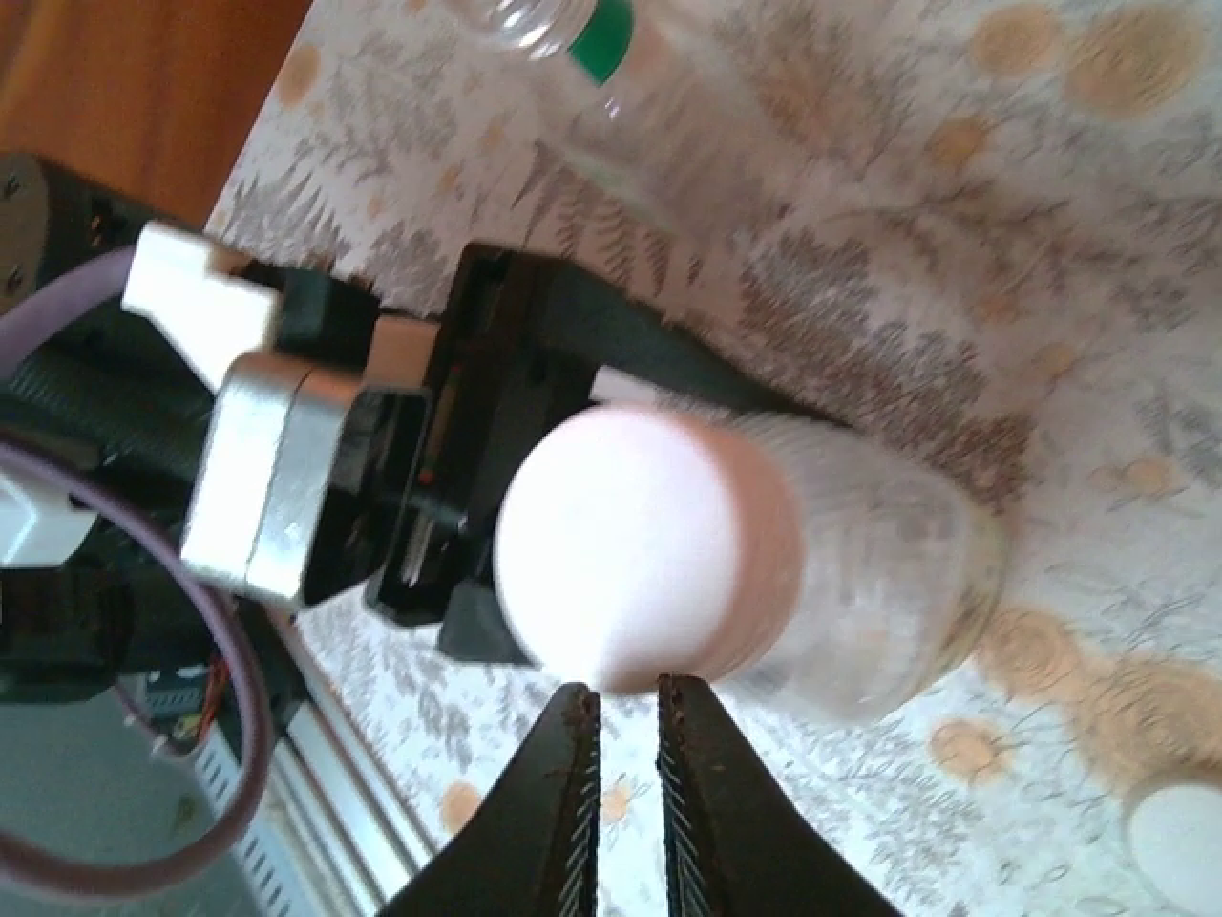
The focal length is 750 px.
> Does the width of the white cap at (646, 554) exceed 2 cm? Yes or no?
yes
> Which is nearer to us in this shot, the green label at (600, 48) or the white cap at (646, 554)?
the white cap
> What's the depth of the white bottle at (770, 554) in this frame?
10.0 cm
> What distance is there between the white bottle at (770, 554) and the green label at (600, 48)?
17.6 cm
